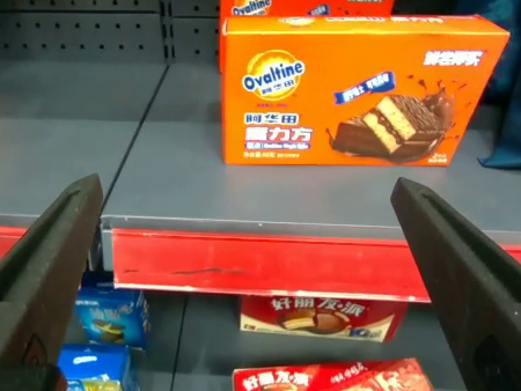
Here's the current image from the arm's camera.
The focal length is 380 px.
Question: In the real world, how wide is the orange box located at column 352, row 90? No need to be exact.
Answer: 11 centimetres

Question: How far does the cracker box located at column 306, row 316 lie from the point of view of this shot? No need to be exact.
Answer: 66 centimetres

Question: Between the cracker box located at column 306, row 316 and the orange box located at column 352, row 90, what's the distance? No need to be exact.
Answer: 48 centimetres

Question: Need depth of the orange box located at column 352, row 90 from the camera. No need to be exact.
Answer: 28 centimetres

